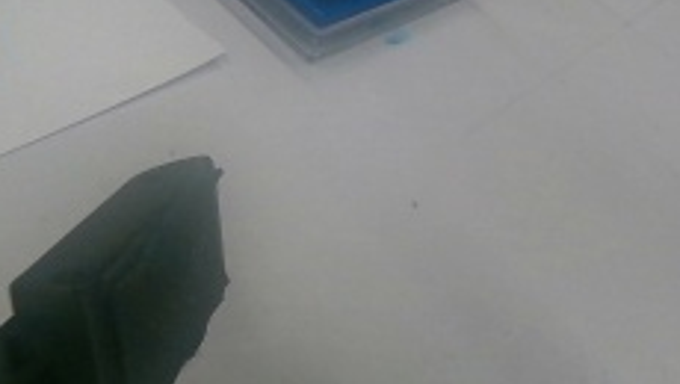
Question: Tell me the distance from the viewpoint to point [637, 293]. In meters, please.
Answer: approx. 0.185 meters

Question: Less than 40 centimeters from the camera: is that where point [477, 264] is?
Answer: yes

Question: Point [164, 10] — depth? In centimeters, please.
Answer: approx. 20.9 centimeters

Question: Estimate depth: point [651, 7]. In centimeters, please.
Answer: approx. 29.9 centimeters

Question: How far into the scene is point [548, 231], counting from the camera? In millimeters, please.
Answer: approx. 191 millimeters

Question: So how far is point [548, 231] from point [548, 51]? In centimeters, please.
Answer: approx. 9.4 centimeters

